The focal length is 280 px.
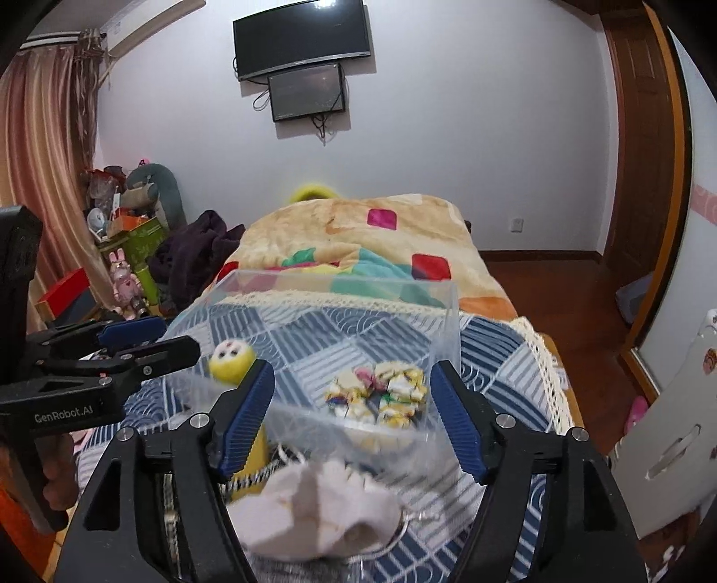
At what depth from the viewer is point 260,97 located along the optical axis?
3.895 feet

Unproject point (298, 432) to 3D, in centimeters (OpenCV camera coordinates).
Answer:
(-3.6, 9.2, 17.4)

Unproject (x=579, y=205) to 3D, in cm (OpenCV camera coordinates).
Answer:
(160.8, -65.2, 136.8)

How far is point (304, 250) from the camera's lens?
651 millimetres

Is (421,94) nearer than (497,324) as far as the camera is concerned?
No

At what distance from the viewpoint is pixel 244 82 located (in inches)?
44.43

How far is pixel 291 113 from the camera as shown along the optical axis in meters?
1.18

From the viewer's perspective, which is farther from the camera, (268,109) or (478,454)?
(268,109)

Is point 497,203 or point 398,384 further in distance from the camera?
point 497,203

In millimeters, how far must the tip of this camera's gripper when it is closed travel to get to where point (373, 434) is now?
42

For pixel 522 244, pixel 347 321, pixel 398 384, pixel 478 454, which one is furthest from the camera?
pixel 522 244

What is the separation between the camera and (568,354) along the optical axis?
94.9 centimetres

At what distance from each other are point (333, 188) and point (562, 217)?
5.117 feet

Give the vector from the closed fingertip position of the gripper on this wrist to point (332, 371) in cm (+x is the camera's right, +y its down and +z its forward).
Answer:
(-1.9, 3.5, 13.7)

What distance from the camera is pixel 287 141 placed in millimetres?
1342

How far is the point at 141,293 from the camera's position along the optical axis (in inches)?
35.92

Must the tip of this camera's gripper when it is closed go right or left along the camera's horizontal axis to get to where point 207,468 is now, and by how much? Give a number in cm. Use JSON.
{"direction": "left", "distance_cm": 3.9}

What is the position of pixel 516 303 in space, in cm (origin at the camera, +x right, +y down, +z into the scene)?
(87.9, 2.8, 128.6)

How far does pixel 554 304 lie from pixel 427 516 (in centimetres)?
154.2

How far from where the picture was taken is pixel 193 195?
4.978 feet

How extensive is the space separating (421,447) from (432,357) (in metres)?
0.14

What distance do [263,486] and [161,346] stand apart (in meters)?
0.10

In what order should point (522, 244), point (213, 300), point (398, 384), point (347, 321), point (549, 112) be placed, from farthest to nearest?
point (522, 244), point (549, 112), point (347, 321), point (213, 300), point (398, 384)

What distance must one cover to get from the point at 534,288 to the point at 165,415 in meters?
1.74

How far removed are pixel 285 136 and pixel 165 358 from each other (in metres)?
1.55

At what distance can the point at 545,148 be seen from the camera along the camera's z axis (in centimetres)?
120.6

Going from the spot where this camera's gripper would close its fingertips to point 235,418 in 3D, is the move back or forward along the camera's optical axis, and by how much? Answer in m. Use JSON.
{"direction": "back", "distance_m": 0.054}
